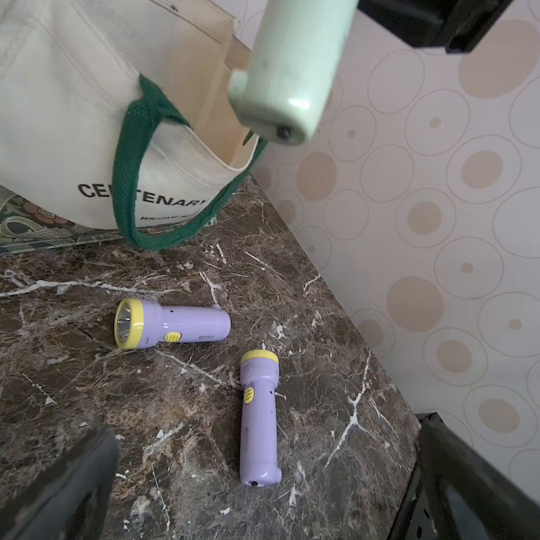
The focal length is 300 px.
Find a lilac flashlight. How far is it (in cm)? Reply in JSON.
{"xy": [259, 362], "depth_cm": 33.9}
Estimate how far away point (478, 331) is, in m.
0.541
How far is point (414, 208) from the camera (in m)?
0.583
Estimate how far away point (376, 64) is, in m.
0.594
